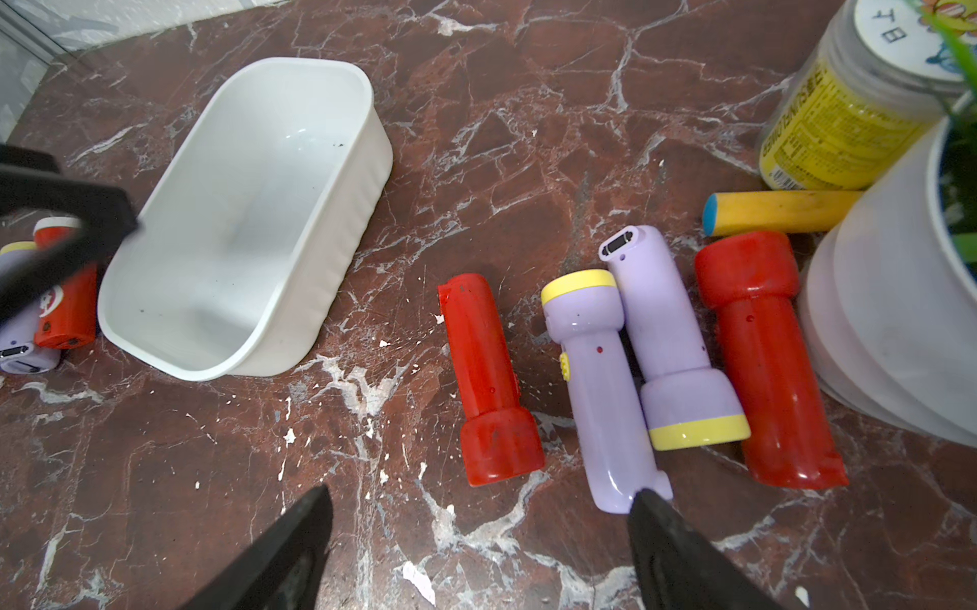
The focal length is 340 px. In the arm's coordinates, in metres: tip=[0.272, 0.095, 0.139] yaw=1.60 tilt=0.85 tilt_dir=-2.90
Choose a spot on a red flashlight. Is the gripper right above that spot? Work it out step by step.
Red flashlight: at (500, 435)
Going straight down, the gripper lands at: (519, 476)
Offset right in the picture ≈ -0.009 m
Offset up in the picture ≈ 0.019 m
Picture right, in the arm's axes = (cos(yaw), sin(yaw)) = (cos(1.60), sin(1.60)) = (-0.029, 1.000)
Picture up, in the arm's axes = (-sin(yaw), cos(yaw)) = (-1.000, -0.029)
Move = offset right · picture right + offset up · picture up = -0.009 · (-0.029, 1.000) + 0.019 · (-1.000, -0.029) = (-0.019, -0.010) m
Target = tip + move = (0.272, 0.095) + (-0.019, -0.010) = (0.253, 0.085) m
Distance to move = √((-0.019)² + (-0.010)²) = 0.021 m
Lined up (within 0.02 m)? 0.021 ≥ 0.02, so no
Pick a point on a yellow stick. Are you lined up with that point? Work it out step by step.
Yellow stick: at (765, 210)
Going straight down, the gripper lands at: (519, 476)
Offset right in the picture ≈ 0.152 m
Offset up in the picture ≈ 0.140 m
Picture right, in the arm's axes = (cos(yaw), sin(yaw)) = (cos(1.60), sin(1.60)) = (-0.029, 1.000)
Picture up, in the arm's axes = (-sin(yaw), cos(yaw)) = (-1.000, -0.029)
Move = offset right · picture right + offset up · picture up = 0.152 · (-0.029, 1.000) + 0.140 · (-1.000, -0.029) = (-0.144, 0.148) m
Target = tip + move = (0.272, 0.095) + (-0.144, 0.148) = (0.128, 0.243) m
Distance to move = √((-0.144)² + 0.148²) = 0.206 m
Lined up (within 0.02 m)? 0.206 ≥ 0.02, so no
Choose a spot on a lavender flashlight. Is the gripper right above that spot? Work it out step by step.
Lavender flashlight: at (693, 412)
Going straight down, the gripper lands at: (519, 476)
Offset right in the picture ≈ 0.087 m
Offset up in the picture ≈ 0.029 m
Picture right, in the arm's axes = (cos(yaw), sin(yaw)) = (cos(1.60), sin(1.60)) = (-0.029, 1.000)
Picture up, in the arm's axes = (-sin(yaw), cos(yaw)) = (-1.000, -0.029)
Move = offset right · picture right + offset up · picture up = 0.087 · (-0.029, 1.000) + 0.029 · (-1.000, -0.029) = (-0.032, 0.086) m
Target = tip + move = (0.272, 0.095) + (-0.032, 0.086) = (0.240, 0.181) m
Distance to move = √((-0.032)² + 0.086²) = 0.092 m
Lined up (within 0.02 m)? 0.092 ≥ 0.02, so no
